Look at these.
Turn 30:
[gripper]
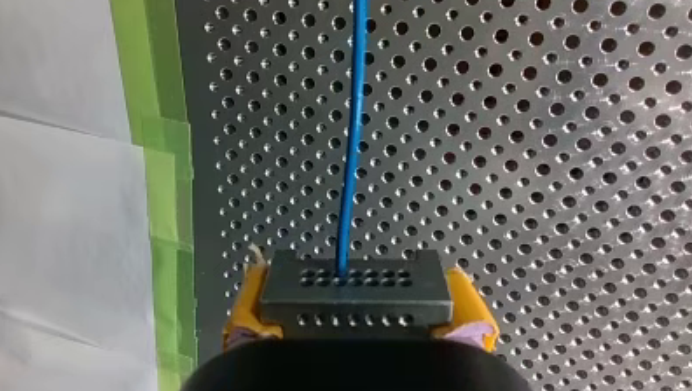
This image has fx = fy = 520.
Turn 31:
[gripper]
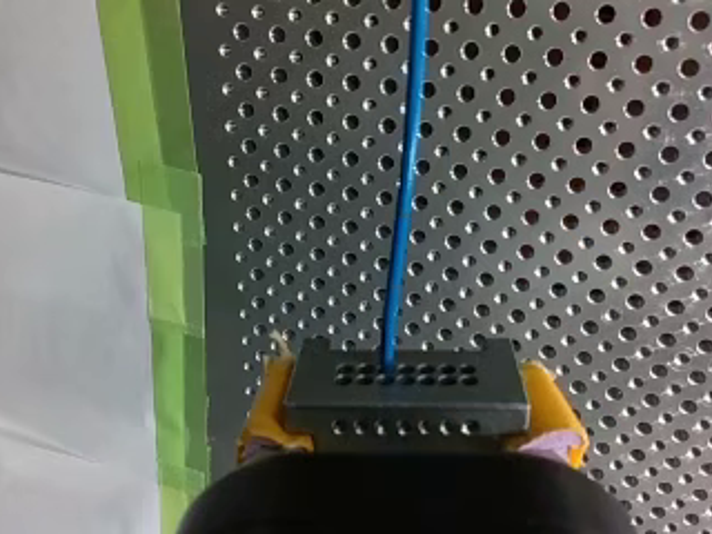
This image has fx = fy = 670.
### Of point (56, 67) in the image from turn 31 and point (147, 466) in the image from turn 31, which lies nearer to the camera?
Point (56, 67) in the image from turn 31 is in front.

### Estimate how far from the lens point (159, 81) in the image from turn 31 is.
38.5cm or so.

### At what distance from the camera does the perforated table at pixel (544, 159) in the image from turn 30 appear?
Estimated at 34.1cm.

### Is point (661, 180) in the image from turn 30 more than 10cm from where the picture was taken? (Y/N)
Y

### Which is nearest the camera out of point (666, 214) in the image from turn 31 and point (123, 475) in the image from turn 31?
It's point (666, 214) in the image from turn 31.

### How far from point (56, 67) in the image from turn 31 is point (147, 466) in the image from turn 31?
29.7cm or so.

